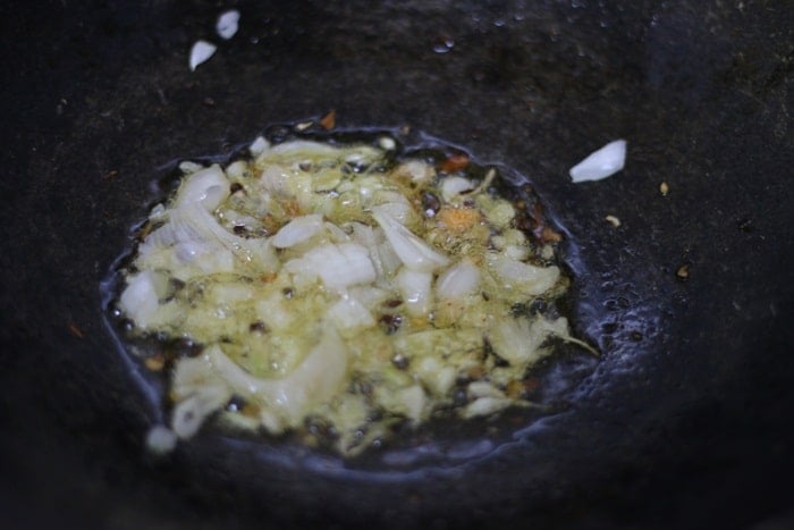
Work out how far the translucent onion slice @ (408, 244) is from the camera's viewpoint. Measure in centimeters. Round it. About 33 centimeters
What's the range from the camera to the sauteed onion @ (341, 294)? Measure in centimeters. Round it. About 33 centimeters
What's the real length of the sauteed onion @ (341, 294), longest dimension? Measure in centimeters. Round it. About 11 centimeters
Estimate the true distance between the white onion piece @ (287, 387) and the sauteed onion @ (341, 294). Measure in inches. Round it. About 1 inch
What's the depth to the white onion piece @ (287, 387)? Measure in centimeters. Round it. About 32 centimeters
